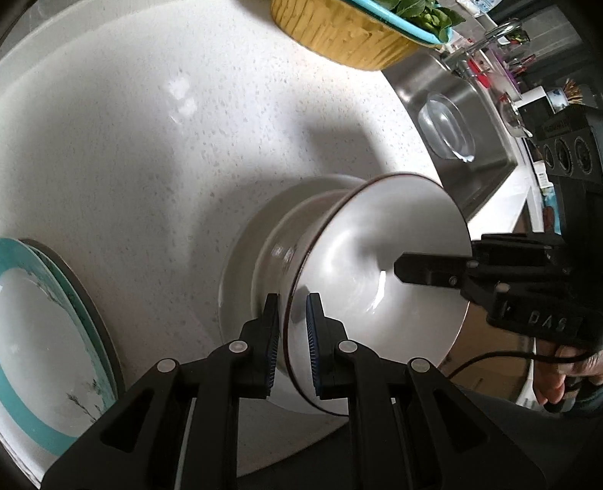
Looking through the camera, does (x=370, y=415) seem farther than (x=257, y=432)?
No

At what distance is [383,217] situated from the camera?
0.481 ft

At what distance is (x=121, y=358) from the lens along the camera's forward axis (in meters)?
0.124

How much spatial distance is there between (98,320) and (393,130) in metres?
0.336

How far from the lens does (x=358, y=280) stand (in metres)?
0.161

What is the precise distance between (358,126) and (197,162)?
15.7 centimetres

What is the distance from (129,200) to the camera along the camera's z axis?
0.444 feet

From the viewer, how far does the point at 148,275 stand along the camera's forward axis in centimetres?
14.0

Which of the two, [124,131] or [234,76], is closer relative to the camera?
[124,131]

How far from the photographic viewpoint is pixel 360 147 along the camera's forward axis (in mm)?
210

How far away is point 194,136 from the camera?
0.155 metres

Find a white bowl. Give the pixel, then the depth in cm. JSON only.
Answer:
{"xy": [377, 272], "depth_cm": 16.3}

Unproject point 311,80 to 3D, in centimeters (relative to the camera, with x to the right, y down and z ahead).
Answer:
(1.1, -16.8, 19.8)

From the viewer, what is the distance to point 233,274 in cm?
14.0

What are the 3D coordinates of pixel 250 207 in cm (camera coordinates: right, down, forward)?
(-3.8, -2.8, 16.9)

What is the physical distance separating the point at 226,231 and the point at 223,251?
0.048ft

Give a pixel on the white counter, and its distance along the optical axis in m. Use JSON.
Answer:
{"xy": [148, 149], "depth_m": 0.142}

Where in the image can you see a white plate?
[240, 264]

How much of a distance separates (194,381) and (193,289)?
0.103m

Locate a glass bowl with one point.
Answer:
(446,126)

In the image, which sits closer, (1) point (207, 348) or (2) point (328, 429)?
(1) point (207, 348)
